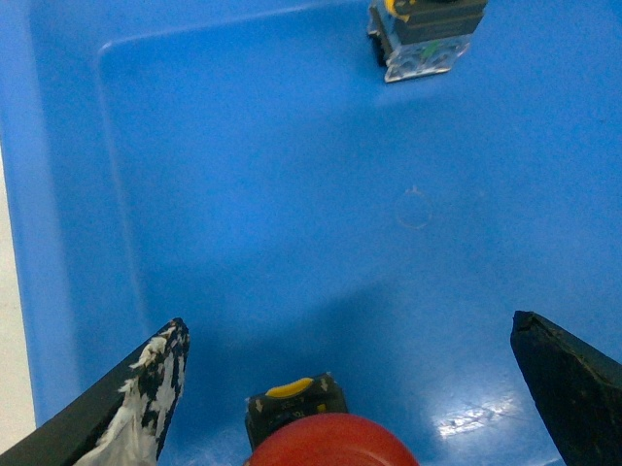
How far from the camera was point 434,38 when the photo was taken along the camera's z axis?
0.495 feet

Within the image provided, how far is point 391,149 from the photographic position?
0.17 meters

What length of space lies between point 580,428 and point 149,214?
0.477 ft

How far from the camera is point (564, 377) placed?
0.08 metres

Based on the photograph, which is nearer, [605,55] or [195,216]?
[195,216]

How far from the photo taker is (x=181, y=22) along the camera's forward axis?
0.550 ft

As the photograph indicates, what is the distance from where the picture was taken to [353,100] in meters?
0.17

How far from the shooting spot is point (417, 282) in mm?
153

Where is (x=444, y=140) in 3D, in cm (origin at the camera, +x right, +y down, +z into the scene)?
(5.5, -4.6, 17.0)

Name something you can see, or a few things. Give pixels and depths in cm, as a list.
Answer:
- box (242, 193): 15.5 cm
- red button (336, 445): 7.1 cm

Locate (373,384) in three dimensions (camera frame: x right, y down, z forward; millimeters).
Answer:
(20, 50, 142)

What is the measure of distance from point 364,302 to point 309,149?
0.07 meters

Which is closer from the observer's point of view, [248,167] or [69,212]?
[69,212]

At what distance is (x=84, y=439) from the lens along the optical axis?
63 millimetres

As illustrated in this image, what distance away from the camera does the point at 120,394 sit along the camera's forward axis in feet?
0.23

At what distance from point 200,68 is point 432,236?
0.395 feet

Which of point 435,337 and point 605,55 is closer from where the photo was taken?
point 435,337

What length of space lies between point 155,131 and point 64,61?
0.129 feet
